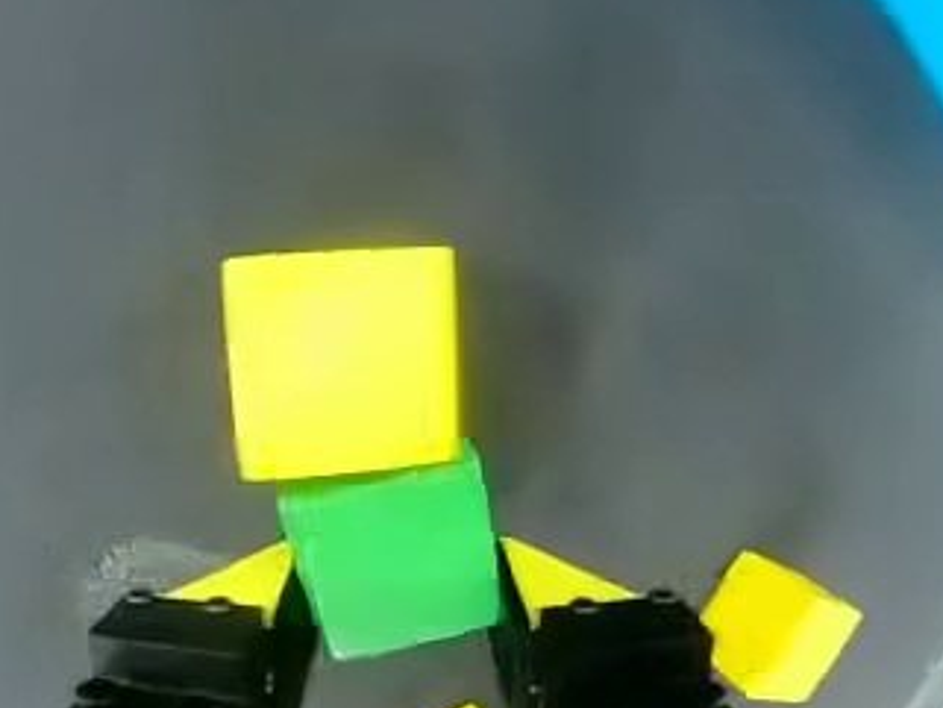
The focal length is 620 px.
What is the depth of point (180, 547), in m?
0.10
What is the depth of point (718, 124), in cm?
11.6
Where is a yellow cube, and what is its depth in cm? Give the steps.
Position in the image: (342, 336)
Edge pixels: (229, 370), (458, 358)
Size in the image = √((458 − 229)² + (370 − 358)²) = 229 px
True size ≈ 3.0 cm
Depth = focal length × true size / size in the image = 620 × 3.0 / 229 = 8.1 cm
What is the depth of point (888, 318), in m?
0.13
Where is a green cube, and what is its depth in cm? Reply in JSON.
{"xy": [395, 547], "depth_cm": 8.7}
